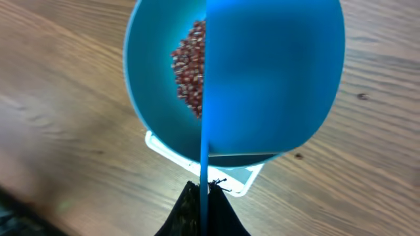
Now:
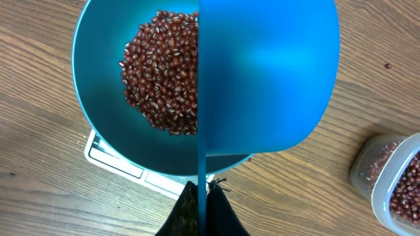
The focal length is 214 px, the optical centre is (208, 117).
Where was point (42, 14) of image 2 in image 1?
[117, 24]
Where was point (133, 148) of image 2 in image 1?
[175, 138]
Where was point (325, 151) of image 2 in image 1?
[405, 156]
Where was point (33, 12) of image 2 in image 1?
[111, 24]
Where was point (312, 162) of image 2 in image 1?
[385, 168]
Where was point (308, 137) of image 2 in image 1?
[380, 137]
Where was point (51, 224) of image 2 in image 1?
[125, 195]
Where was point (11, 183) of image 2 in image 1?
[100, 159]
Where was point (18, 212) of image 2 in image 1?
[105, 182]
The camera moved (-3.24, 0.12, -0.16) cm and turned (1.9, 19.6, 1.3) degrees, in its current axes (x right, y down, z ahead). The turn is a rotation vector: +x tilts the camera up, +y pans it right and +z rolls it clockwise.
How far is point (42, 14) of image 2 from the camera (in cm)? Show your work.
Same point in image 1: (117, 24)
Lens distortion: small
Corrected for the turn = (117, 24) rotated by (-1.9, -19.6, -1.3) degrees = (11, 14)
Disparity in x = 11 - 42 = -31 px
Pixels from centre = 11 - 208 = -197 px
Depth = (focal length * move right - pixels from centre * move ahead) / disparity = (214 * (-3.24) - (-197) * (-0.16)) / (-31) = (-693.36 - 31.52) / (-31) = -724.88 / (-31) = 23.4 cm
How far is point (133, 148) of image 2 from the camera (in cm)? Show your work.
Same point in image 1: (175, 138)
Lens distortion: small
Corrected for the turn = (175, 138) rotated by (-1.9, -19.6, -1.3) degrees = (93, 150)
Disparity in x = 93 - 133 = -40 px
Pixels from centre = 93 - 208 = -115 px
Depth = (focal length * move right - pixels from centre * move ahead) / disparity = (214 * (-3.24) - (-115) * (-0.16)) / (-40) = (-693.36 - 18.4) / (-40) = -711.76 / (-40) = 17.8 cm
